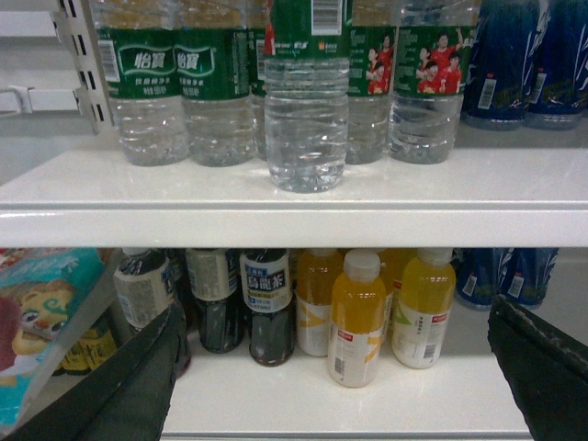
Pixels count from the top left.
What is the remaining forward travel for the fingers to reach the white shelf board at pixel (203,210)?
0.167m
Is the tool tip left of the white shelf board at pixel (203,210)?
no
